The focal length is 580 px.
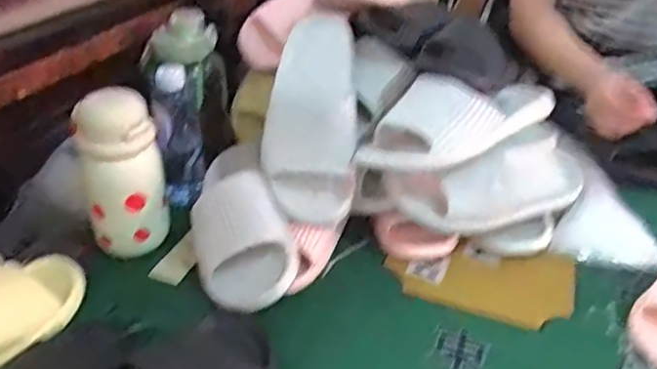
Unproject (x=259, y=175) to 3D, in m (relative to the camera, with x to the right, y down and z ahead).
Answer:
(-0.078, -0.010, 0.653)

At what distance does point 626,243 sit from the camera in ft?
2.33

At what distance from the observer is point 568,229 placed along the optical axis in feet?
2.44

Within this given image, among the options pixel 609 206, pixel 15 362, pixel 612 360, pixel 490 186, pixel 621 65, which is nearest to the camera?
pixel 15 362

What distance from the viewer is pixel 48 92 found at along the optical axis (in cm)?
65.0

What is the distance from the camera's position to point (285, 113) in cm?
68.2

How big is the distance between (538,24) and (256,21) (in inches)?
23.45

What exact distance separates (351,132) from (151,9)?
0.34 meters

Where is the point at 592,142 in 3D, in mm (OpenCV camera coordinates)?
(412, -66, 901)

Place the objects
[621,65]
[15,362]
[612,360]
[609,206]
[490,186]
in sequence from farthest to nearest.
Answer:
[621,65] > [609,206] > [490,186] > [612,360] > [15,362]

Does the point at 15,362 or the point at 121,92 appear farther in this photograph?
the point at 121,92

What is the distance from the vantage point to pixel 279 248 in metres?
0.61

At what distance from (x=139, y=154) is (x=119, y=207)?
6.8cm

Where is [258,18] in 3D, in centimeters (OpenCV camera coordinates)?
(-11.0, -26.1, 90.4)

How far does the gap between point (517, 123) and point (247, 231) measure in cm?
32.9

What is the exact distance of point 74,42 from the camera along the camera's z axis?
0.67 metres

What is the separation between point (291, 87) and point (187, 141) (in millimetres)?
167

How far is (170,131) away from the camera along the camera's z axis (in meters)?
0.73

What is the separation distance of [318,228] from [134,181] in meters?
0.21

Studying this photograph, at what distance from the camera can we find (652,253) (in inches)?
27.16

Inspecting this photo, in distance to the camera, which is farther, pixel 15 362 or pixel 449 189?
pixel 449 189

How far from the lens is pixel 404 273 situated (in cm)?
67.4

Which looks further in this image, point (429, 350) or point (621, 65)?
point (621, 65)
